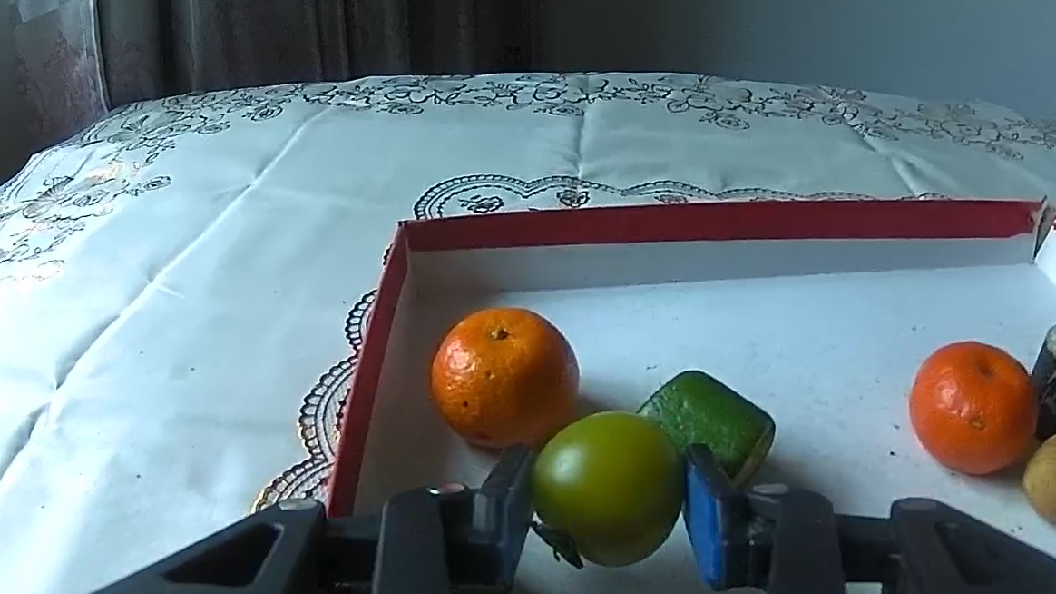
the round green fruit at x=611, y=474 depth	12.6 centimeters.
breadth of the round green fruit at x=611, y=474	3.0 centimeters.
